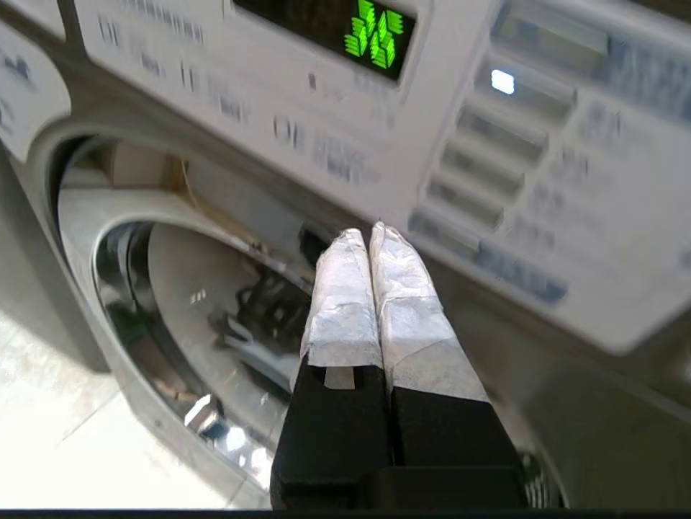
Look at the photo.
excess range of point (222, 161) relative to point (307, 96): 5.7 cm
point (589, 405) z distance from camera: 20.7 cm
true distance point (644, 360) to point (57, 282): 80.6 cm
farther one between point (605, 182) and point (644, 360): point (644, 360)
